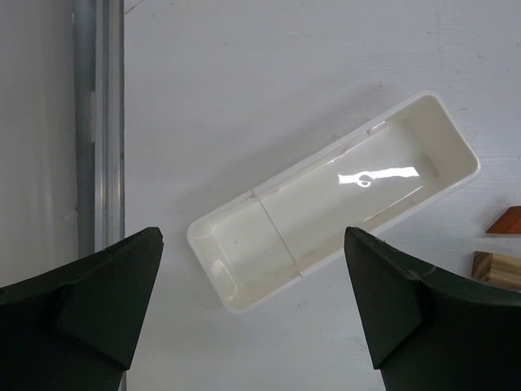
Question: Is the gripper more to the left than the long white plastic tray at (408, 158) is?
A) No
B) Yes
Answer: B

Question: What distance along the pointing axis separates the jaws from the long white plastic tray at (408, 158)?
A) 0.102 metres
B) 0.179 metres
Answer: B

